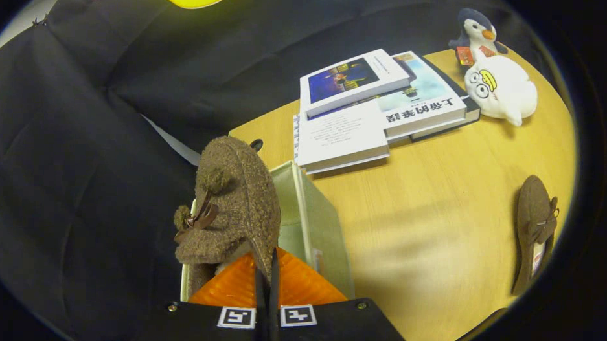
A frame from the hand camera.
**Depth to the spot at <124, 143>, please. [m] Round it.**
0.59

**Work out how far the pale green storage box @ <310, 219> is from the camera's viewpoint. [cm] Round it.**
22

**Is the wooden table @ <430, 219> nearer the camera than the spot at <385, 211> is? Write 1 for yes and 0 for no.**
1

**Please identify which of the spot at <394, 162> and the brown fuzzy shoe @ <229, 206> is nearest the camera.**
brown fuzzy shoe @ <229, 206>

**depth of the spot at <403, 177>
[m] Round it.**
0.35

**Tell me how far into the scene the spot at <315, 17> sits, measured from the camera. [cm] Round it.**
46

